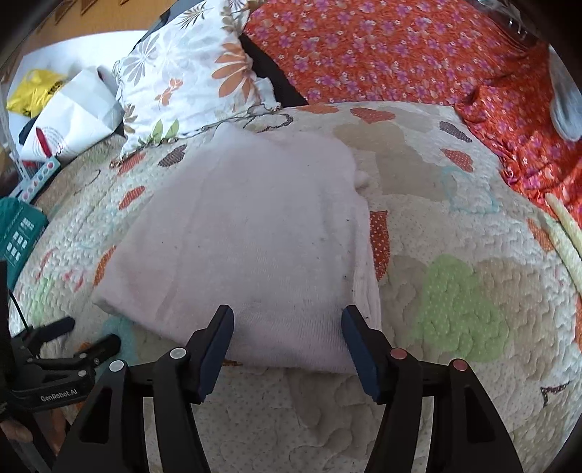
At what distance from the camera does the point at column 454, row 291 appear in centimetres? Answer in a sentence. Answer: The camera is 13.7 cm from the point at column 454, row 291.
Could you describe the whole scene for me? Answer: A pale pinkish cloth lies on a cream sheet printed with colourful leaf-like shapes. Behind it are a white pillow with a plant print and a red fabric with small flowers, while a few items, including something yellow, sit at the left. Black gripper parts are visible along the bottom edge.
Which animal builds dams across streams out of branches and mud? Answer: The beaver
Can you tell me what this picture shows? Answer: A pale pinkish piece of cloth is spread on a patterned sheet, with a black gripper reaching in from the bottom of the view.
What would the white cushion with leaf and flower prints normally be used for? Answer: It is normally used to rest your head on or lean against.
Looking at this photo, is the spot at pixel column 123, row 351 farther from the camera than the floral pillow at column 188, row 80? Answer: No.
